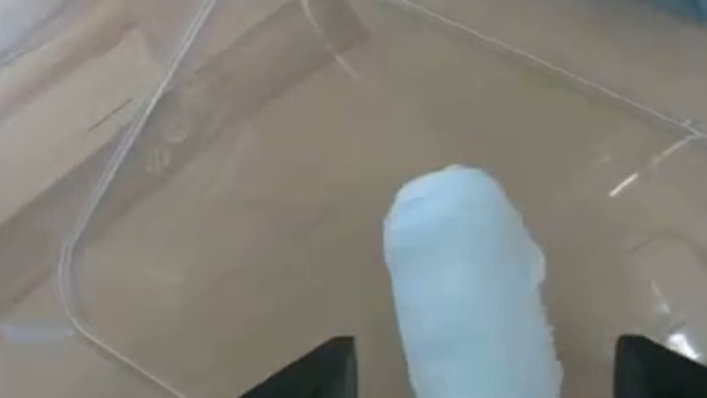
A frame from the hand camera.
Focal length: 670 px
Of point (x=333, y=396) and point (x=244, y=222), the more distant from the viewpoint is point (x=244, y=222).
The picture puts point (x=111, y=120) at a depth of 19.7 centimetres.
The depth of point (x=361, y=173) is 17.5 centimetres.
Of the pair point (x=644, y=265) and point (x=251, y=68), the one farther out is point (x=251, y=68).
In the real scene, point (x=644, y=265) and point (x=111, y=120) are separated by 14.9 centimetres, point to point.
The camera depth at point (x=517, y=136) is 16.6 centimetres.
